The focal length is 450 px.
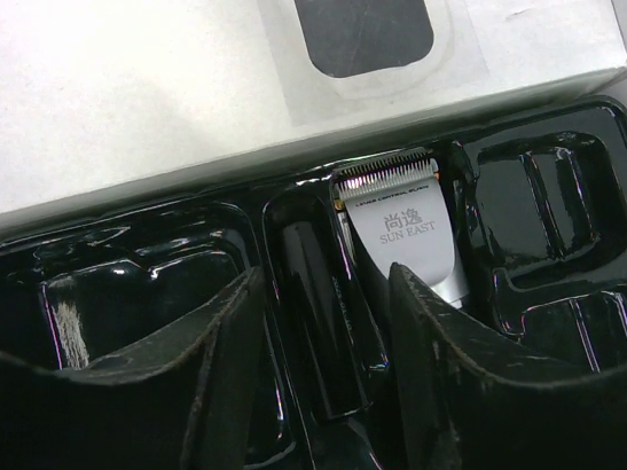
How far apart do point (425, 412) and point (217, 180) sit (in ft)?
0.335

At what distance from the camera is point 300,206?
16.3cm

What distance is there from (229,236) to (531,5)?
0.140 m

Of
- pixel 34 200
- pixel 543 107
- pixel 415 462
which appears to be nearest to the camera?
pixel 415 462

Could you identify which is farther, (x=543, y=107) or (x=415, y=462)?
(x=543, y=107)

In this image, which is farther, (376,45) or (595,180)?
(595,180)

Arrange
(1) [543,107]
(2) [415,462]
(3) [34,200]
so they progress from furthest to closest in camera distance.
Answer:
(1) [543,107] → (3) [34,200] → (2) [415,462]

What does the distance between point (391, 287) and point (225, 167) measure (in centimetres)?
6.9

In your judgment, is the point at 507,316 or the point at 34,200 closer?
the point at 34,200

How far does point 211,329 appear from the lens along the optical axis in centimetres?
9.4

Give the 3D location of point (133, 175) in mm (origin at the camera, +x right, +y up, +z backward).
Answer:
(-57, 19, -144)

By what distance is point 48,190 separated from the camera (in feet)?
0.465

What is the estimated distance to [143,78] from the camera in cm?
14.5

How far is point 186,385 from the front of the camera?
7.0cm

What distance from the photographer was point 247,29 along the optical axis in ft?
0.486

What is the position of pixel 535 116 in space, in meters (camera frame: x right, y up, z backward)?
(0.083, 0.044, -0.163)

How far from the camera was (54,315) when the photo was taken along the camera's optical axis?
18.0 centimetres

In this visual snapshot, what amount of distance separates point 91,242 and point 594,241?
0.193 metres

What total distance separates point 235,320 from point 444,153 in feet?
0.356

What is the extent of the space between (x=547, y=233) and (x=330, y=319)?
9.3 cm

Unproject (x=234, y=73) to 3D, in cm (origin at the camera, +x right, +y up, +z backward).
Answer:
(-2.6, 5.3, -14.7)

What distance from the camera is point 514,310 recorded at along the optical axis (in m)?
0.163

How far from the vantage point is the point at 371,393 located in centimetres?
15.9
